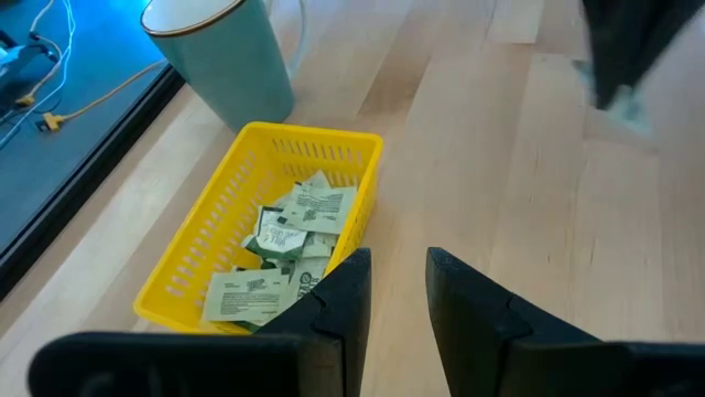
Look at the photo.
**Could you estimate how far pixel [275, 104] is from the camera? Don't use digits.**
thirty-four centimetres

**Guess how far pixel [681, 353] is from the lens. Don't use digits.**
three centimetres

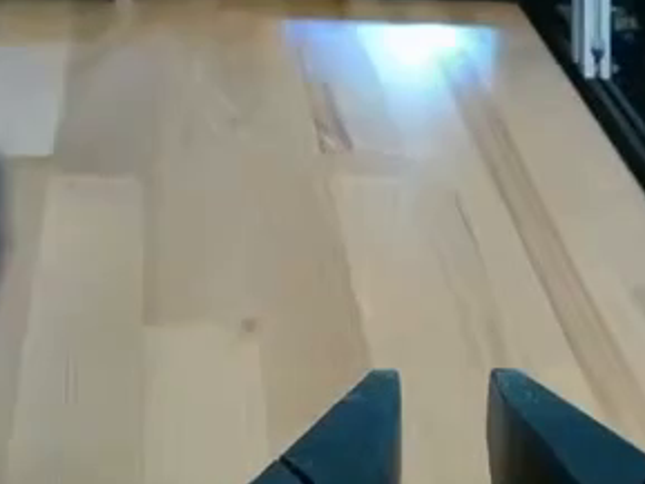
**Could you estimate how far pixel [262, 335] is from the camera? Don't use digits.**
thirty-one centimetres

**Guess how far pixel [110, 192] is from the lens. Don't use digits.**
thirty-six centimetres

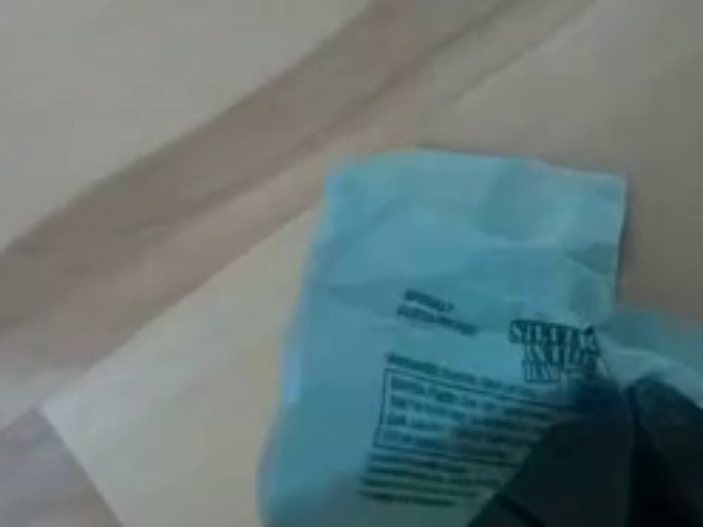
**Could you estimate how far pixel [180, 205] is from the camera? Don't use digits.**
eleven centimetres

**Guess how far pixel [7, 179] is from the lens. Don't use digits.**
twelve centimetres

